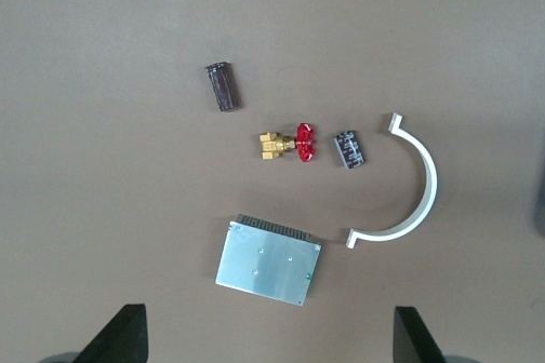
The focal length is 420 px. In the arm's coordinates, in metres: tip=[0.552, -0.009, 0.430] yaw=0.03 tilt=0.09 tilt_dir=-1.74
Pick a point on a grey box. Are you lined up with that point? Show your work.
Grey box: pixel (267, 258)
Spot straight below the gripper: (294, 159)
Gap right in the image: about -0.041 m
Gap up in the image: about -0.134 m
Image right, in the arm's axes = (cos(yaw), sin(yaw)) = (cos(0.03), sin(0.03)) = (1.000, 0.030)
Image up, in the arm's axes = (-sin(yaw), cos(yaw)) = (-0.030, 1.000)
Move = gap right * image right + gap up * image up = -0.041 * (1.000, 0.030) + (-0.134) * (-0.030, 1.000) = (-0.037, -0.135) m
New position = tip + move = (0.552, -0.009) + (-0.037, -0.135) = (0.515, -0.144) m
Length of the move = sqrt((-0.037)^2 + (-0.135)^2) = 0.140 m
Lined up (within 0.02 m)? 0.140 >= 0.02, so no
